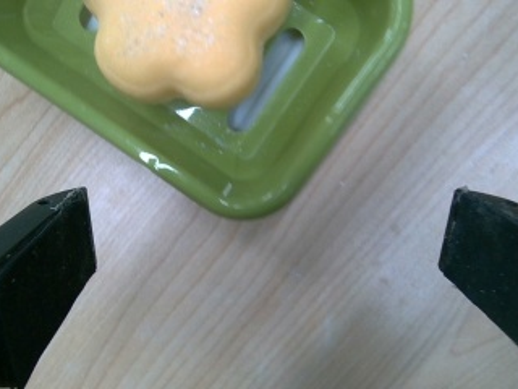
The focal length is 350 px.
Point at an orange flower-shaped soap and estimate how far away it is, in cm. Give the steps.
Pixel: (178, 47)
Edges: (94, 53), (261, 53)
Apparent span = 261 − 94 = 167 px
Actual span ≈ 4.9 cm
Depth = focal length × actual span / apparent span = 350 × 4.9 / 167 = 10.3 cm
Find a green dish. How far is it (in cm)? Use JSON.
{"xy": [240, 170], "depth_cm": 12.9}
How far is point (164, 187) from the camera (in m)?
0.153
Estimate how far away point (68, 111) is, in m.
0.117
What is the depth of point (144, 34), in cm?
9.8
